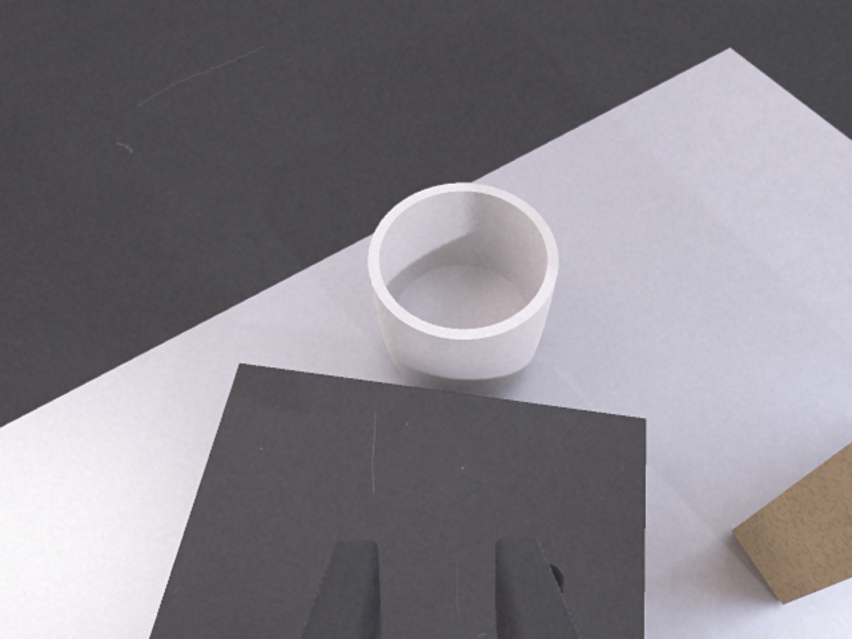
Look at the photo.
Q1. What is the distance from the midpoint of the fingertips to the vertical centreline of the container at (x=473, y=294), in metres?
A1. 0.078

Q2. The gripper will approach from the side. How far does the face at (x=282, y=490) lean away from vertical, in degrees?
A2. 90

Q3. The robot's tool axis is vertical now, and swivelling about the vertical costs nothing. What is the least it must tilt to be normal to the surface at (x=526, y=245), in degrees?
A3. 89

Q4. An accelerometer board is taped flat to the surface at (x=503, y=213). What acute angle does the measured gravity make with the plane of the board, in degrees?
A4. 0

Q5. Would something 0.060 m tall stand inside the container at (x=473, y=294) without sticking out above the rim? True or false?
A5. False.

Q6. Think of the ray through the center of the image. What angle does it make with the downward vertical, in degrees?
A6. 30

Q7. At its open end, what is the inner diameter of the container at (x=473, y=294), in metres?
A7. 0.039

